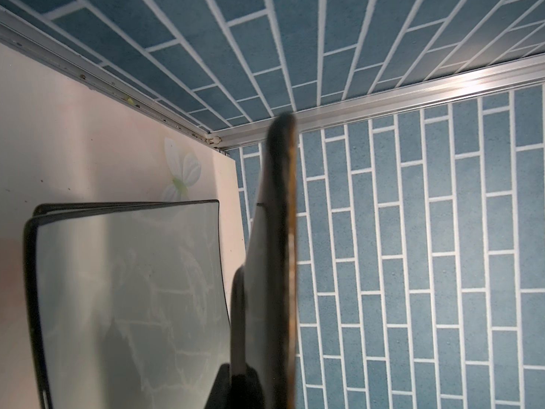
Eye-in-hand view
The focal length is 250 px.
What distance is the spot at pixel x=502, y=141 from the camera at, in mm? Its depth is about 458 mm.
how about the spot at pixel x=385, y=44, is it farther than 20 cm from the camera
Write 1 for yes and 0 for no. 1
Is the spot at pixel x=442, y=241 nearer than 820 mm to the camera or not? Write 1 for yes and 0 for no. 1
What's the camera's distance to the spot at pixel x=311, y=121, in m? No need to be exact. Around 0.48 m.
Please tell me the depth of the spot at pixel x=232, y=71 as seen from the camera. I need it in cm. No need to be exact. Somewhere near 30 cm.
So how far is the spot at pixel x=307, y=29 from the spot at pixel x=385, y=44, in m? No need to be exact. 0.11 m
